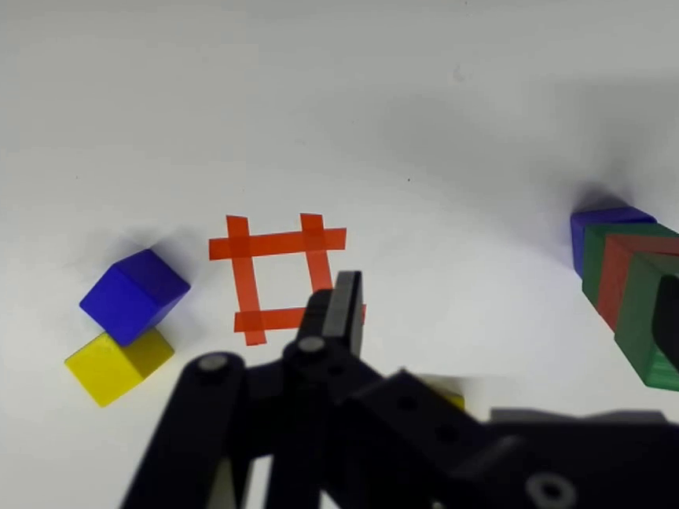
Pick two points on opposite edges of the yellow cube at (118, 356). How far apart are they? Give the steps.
Actual size ≈ 4.9 cm
Edge pixels: (102, 334), (139, 384)
Apparent size = sqrt((139 - 102)^2 + (384 - 334)^2) = 62 px
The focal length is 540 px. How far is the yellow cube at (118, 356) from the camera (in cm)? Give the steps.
Distance from the camera = focal length * actual size / apparent size = 540 * 4.9 / 62 = 42.7 cm
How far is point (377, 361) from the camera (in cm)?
46.0
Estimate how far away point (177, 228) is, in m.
0.45
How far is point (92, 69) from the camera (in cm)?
43.4
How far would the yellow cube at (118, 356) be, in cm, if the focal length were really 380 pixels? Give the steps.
Distance from the camera = focal length * actual size / apparent size = 380 * 4.9 / 62 = 30.0 cm
